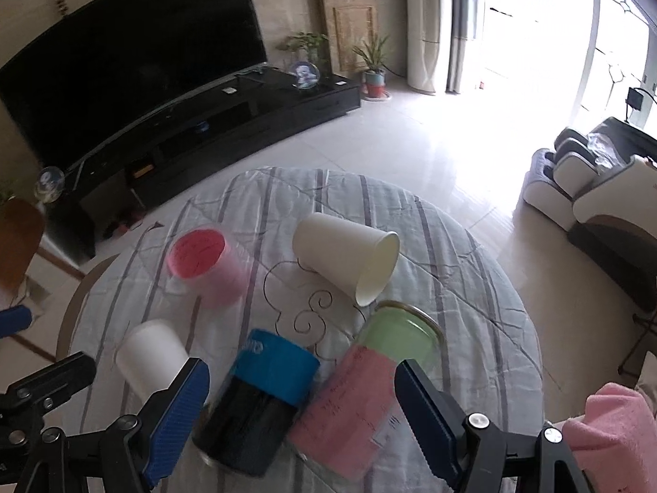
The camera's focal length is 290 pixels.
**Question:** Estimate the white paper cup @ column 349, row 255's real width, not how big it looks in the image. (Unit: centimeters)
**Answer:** I'd estimate 6.0 centimeters.

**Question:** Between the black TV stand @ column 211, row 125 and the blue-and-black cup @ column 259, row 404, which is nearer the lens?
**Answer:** Closer: the blue-and-black cup

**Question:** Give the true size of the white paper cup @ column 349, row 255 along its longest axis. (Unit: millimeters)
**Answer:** Maybe 101 millimeters.

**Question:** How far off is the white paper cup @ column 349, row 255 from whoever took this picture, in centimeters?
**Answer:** It's roughly 23.8 centimeters from the lens.

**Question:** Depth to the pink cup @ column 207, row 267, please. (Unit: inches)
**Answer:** Estimated at 10.3 inches.

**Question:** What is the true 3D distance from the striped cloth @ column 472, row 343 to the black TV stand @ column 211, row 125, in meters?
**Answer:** The distance is about 1.672 meters.

